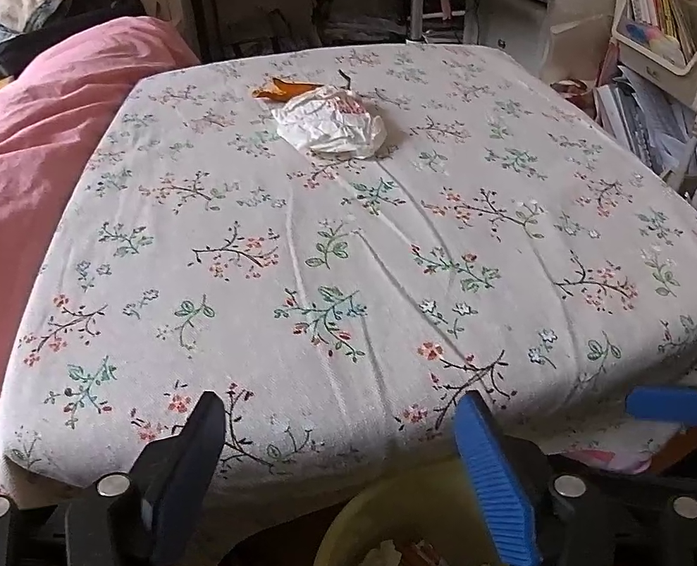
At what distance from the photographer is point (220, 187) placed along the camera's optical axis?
0.307m

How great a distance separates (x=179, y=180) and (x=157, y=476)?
286mm

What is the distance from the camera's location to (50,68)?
468mm

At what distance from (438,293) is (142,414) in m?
0.161

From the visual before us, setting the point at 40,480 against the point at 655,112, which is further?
the point at 655,112

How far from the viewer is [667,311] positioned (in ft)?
0.688

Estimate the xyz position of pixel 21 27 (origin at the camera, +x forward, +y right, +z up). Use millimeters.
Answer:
(590, -674, 538)

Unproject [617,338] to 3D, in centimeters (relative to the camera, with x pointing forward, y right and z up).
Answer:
(20.1, 14.5, -2.9)

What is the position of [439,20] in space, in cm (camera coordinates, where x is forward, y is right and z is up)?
(138.0, 34.2, 97.3)

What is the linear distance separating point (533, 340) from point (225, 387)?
0.495 feet

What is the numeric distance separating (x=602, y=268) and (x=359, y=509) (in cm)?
24.7

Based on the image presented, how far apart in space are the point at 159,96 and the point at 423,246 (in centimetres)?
37.4

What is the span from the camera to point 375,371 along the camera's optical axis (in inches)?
7.67

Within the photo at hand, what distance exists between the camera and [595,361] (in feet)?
0.643

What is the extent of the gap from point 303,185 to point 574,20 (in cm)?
91.5

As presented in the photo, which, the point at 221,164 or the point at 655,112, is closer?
the point at 221,164

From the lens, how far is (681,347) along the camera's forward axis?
0.207 m

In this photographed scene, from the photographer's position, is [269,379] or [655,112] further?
[655,112]

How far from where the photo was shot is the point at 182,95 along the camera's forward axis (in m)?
0.440

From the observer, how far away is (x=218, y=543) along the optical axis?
1.072ft

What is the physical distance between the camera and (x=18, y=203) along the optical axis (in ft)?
0.914

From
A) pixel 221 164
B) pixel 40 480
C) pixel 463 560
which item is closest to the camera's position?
pixel 40 480

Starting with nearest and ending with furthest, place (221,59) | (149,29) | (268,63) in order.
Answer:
(268,63), (149,29), (221,59)
